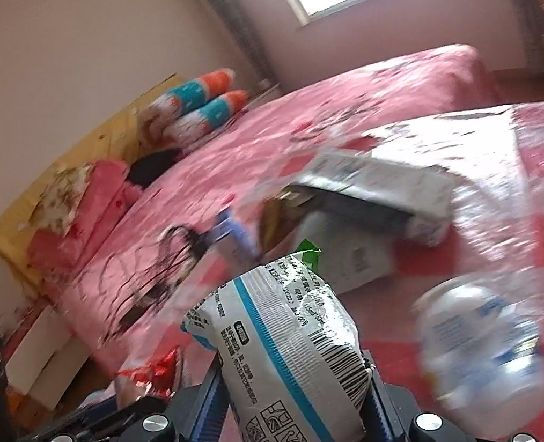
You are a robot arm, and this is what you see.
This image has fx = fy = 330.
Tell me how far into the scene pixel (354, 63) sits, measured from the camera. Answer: The depth is 253.4 centimetres.
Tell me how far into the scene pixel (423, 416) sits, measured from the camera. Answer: The depth is 6.6 centimetres.
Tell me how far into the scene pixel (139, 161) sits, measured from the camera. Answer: The depth is 201.3 centimetres.
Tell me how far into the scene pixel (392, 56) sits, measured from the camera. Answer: The depth is 230.1 centimetres.
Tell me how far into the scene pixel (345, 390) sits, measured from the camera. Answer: The depth is 8.2 centimetres.
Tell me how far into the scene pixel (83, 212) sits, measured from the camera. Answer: The depth is 151.9 centimetres.
